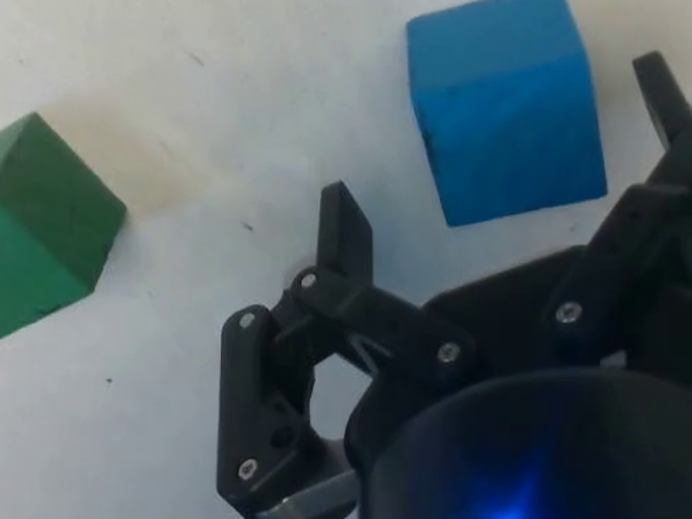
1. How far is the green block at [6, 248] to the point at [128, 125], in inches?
Approximately 2.4 inches.
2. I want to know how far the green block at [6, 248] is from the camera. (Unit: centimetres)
It's about 28.0 centimetres away.
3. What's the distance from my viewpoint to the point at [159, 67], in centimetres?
Depth: 29.1 centimetres.
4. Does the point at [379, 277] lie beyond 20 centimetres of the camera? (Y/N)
Y
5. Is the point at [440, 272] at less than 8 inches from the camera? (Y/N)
N
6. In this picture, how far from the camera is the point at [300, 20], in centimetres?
The camera is 27.9 centimetres from the point at [300, 20].
